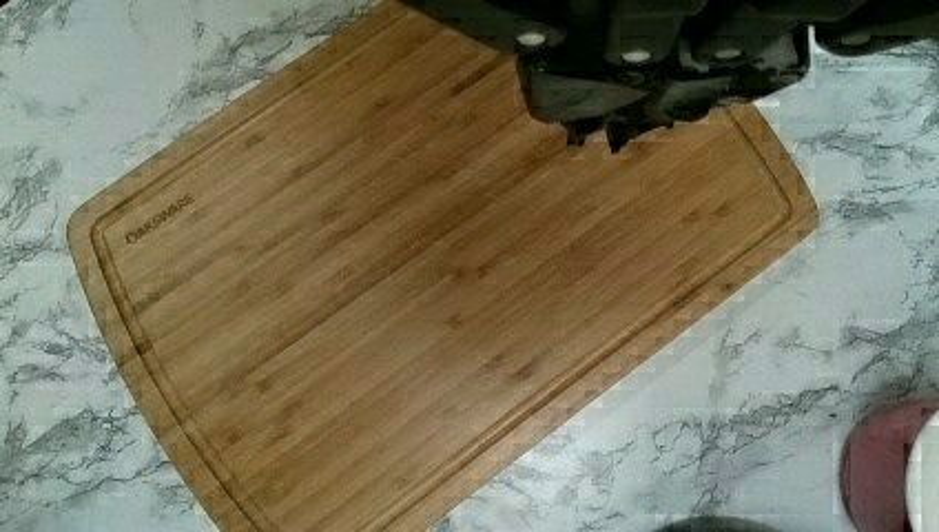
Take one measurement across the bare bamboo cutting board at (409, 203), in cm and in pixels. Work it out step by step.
Actual span ≈ 29.3 cm
Opposite edges: (307, 53), (558, 423)
Apparent span = √((558 - 307)² + (423 - 53)²) = 447 px
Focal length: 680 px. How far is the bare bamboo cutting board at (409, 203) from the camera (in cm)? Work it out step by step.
Depth = focal length · actual span / apparent span = 680 · 29.3 / 447 = 44.6 cm
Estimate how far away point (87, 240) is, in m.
0.446
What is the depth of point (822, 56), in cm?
46.6
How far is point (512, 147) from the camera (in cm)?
44.2
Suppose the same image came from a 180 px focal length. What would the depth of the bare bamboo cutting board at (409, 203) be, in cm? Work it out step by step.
Depth = focal length · actual span / apparent span = 180 · 29.3 / 447 = 11.8 cm
